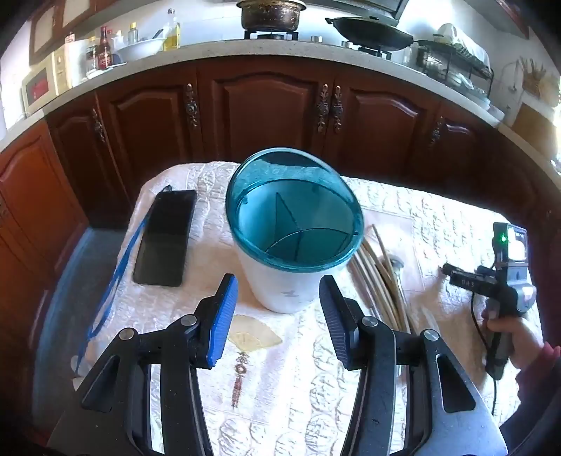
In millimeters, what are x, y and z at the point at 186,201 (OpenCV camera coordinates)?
(-133, -40, 291)

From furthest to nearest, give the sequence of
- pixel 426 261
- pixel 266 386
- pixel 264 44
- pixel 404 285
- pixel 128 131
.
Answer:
pixel 128 131 → pixel 264 44 → pixel 426 261 → pixel 404 285 → pixel 266 386

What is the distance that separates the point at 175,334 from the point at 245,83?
621 mm

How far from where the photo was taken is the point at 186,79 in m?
0.47

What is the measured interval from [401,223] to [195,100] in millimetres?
615

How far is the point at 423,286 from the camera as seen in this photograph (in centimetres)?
23.1

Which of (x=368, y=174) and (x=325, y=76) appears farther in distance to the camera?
(x=368, y=174)

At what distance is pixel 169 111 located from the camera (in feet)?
1.77

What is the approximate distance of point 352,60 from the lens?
16.53 inches

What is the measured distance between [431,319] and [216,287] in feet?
0.85

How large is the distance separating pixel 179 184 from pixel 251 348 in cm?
26.3

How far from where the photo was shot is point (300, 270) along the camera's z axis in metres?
0.12

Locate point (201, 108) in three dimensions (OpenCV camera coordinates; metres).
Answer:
(-0.229, -0.360, 0.543)

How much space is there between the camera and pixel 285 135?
60.6cm

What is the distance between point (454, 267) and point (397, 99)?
53.5 centimetres

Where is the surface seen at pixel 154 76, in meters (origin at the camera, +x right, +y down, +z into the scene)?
(-0.374, -0.461, 0.451)

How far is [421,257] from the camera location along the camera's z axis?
0.861 ft

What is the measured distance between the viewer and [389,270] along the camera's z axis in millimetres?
244

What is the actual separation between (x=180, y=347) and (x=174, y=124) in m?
0.70

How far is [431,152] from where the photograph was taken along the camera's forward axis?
0.59 meters

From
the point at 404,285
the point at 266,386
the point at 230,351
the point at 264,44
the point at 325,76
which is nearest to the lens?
the point at 266,386

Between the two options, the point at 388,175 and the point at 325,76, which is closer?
the point at 325,76

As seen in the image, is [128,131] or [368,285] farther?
[128,131]
